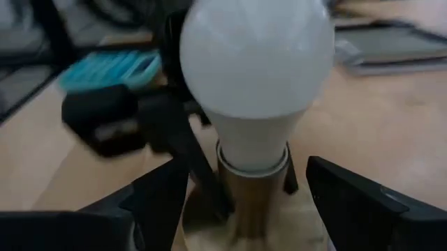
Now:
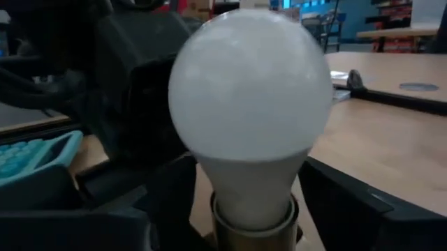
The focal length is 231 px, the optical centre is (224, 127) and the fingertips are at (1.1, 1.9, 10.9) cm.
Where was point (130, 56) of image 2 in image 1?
[171, 0]
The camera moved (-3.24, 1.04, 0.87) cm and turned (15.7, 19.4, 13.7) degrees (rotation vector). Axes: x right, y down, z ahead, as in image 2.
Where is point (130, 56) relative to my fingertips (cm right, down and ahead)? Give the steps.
In image 1: (171, 0)
Lens distortion: small
Without the rotation = (171, 0) rotated by (-15.7, -19.4, -13.7) degrees = (65, 86)
Disparity in x = 65 − 130 = -65 px
Pixels from centre = 65 − 224 = -159 px
Depth = (focal length × move right − pixels from centre × move ahead) / disparity = (231 × (-3.24) − (-159) × 0.87) / (-65) = (-748.44 − (-138.33)) / (-65) = -610.11 / (-65) = 9.4 cm
Right of the camera = (x − centre x) × depth / focal length = (130 − 224) × 9.4 / 231 = -3.8 cm
Down from the camera = (y − centre y) × depth / focal length = (56 − 127) × 9.4 / 231 = -2.9 cm
Offset = (right, down, depth) − fingertips = (-3.8, -2.9, 9.4) − (1.1, 1.9, 10.9) = (-4.9, -4.8, -1.5) cm
If I closed now, would that point be between the fingertips? no
